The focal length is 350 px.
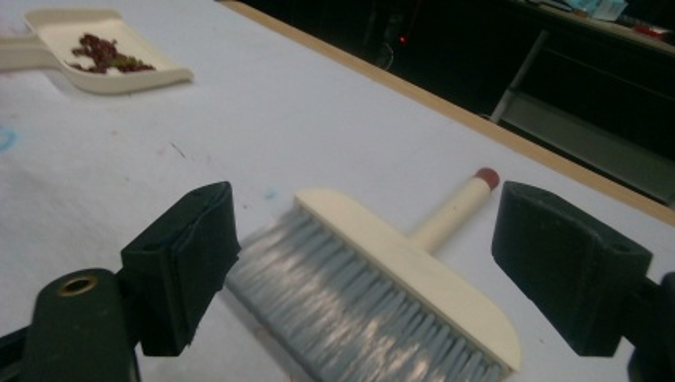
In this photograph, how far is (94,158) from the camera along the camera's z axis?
24.9 centimetres

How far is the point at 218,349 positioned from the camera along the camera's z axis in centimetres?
17.2

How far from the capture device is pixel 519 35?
1447 mm

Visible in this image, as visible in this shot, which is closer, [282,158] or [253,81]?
[282,158]

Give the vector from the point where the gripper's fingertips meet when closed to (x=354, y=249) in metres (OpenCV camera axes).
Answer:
(0.002, 0.029, 0.100)

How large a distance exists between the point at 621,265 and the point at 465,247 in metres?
0.21

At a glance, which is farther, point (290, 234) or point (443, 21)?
point (443, 21)

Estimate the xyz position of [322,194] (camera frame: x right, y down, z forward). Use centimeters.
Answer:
(-1.0, 0.3, 23.8)

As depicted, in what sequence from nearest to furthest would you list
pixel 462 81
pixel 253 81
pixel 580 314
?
pixel 580 314 < pixel 253 81 < pixel 462 81

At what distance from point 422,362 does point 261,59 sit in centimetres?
39.7

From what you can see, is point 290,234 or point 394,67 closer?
point 290,234

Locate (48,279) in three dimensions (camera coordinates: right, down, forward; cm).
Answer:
(-15.0, 4.6, 17.8)

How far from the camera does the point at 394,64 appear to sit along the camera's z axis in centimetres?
199.4

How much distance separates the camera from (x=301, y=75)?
0.43m

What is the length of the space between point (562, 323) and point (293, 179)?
225 mm

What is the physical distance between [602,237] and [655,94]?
1690 mm

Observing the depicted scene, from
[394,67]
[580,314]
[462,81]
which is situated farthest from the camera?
[394,67]

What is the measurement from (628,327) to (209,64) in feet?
1.41

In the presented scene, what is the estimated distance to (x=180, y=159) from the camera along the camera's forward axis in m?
0.27

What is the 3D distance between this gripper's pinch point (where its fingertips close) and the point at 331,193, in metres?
0.13

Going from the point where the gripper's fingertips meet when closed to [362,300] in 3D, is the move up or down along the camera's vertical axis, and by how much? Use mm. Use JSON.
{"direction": "down", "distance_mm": 54}

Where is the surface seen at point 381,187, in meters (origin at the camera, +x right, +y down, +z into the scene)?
(0.038, -0.003, 0.298)

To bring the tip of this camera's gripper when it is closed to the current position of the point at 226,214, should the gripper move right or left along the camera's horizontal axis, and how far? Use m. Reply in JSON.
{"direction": "left", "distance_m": 0.037}

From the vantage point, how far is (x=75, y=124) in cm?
27.2

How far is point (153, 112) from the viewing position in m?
0.31

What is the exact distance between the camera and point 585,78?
1376 mm

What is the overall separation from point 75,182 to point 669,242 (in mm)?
501
